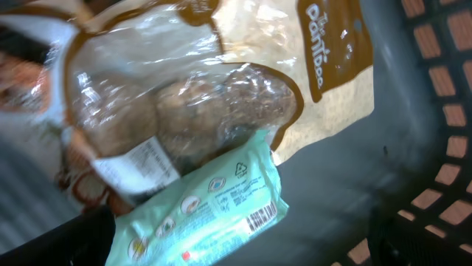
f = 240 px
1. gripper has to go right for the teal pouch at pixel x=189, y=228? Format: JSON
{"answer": false}
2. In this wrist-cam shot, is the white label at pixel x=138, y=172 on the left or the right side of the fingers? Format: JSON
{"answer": "left"}
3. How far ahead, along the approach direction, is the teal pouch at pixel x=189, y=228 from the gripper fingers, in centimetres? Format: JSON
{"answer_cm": 2.8}
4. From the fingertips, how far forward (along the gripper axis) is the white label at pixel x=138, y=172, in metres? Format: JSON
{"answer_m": 0.046}
